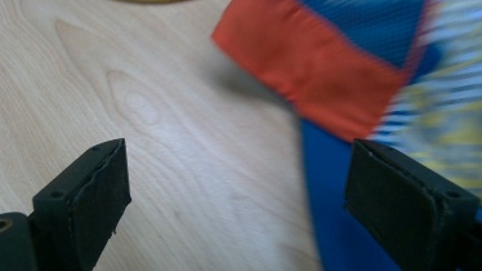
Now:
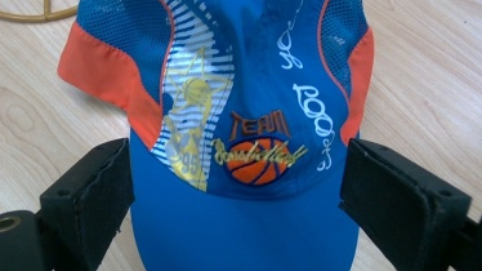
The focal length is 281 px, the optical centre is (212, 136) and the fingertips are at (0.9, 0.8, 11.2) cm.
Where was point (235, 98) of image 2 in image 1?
out of view
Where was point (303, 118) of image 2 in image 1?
out of view
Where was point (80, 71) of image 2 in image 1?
[248, 36]
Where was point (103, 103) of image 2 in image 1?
[253, 92]
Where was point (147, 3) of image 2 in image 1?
out of view
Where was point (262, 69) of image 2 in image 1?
out of view
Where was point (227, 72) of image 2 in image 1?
out of view
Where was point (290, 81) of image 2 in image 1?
out of view
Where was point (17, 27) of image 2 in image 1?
[134, 8]
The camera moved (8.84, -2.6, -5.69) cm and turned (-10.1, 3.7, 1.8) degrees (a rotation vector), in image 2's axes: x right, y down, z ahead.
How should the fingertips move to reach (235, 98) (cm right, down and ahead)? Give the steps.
In image 1: out of view, so can't triangulate
Estimated depth ~ 13.6 cm
Right of the camera = (x - centre x) * depth / focal length = (235 - 212) * 13.6 / 281 = 1.1 cm
Down from the camera = (y - centre y) * depth / focal length = (98 - 136) * 13.6 / 281 = -1.8 cm
From the fingertips = (right, down, depth) - fingertips = (1.1, -1.8, 13.6) - (0.9, 0.8, 11.2) = (0.2, -2.6, 2.4) cm
Between the fingers? no
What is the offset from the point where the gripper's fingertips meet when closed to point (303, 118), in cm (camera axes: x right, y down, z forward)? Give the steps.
In image 1: out of view, so can't triangulate
Estimated depth ~ 14.2 cm
Right of the camera = (x - centre x) * depth / focal length = (303 - 212) * 14.2 / 281 = 4.6 cm
Down from the camera = (y - centre y) * depth / focal length = (118 - 136) * 14.2 / 281 = -0.9 cm
From the fingertips = (right, down, depth) - fingertips = (4.6, -0.9, 14.2) - (0.9, 0.8, 11.2) = (3.7, -1.7, 3.0) cm
Between the fingers? no
